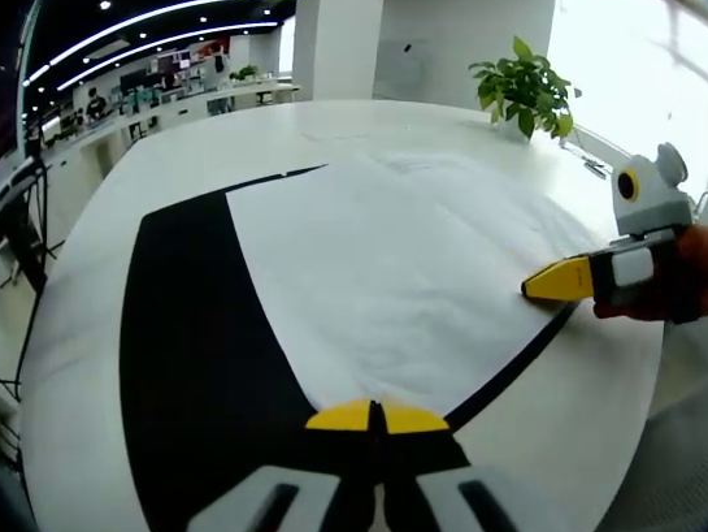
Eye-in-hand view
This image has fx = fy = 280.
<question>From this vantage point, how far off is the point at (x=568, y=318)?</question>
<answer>6.4 inches</answer>
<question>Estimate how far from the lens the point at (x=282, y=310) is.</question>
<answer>6.3 inches</answer>
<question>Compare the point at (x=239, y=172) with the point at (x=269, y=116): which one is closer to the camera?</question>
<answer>The point at (x=239, y=172)</answer>
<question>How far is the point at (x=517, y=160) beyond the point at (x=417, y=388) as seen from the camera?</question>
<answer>14.4 inches</answer>
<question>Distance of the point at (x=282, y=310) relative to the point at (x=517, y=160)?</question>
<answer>22.8 inches</answer>
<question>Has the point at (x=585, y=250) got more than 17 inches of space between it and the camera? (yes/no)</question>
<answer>No</answer>
